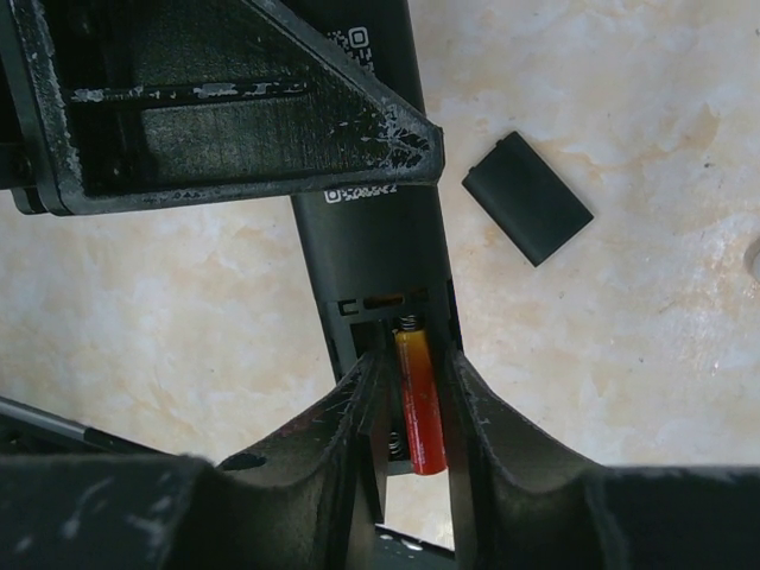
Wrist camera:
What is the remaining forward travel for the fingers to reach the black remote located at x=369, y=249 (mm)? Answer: 16
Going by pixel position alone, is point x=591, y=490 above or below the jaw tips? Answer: below
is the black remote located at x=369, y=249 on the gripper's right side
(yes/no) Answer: no
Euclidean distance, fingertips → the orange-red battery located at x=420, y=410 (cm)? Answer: 1.5
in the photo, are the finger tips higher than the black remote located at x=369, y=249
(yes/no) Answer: no
